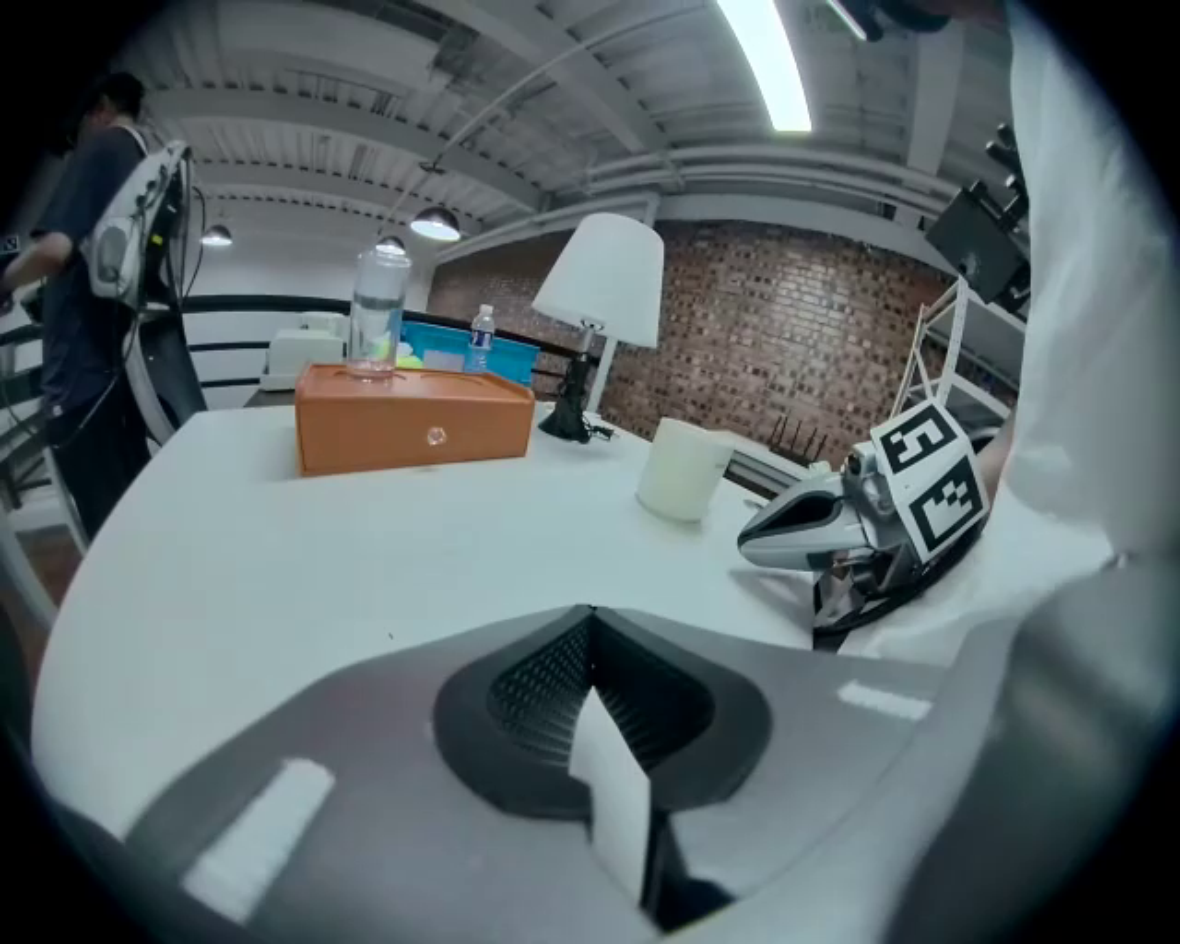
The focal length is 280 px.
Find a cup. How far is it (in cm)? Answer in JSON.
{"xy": [686, 467], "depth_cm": 27.6}
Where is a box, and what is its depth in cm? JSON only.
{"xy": [415, 417], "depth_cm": 23.3}
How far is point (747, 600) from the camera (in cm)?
20.2
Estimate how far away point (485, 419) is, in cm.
29.1
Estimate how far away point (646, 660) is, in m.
0.073
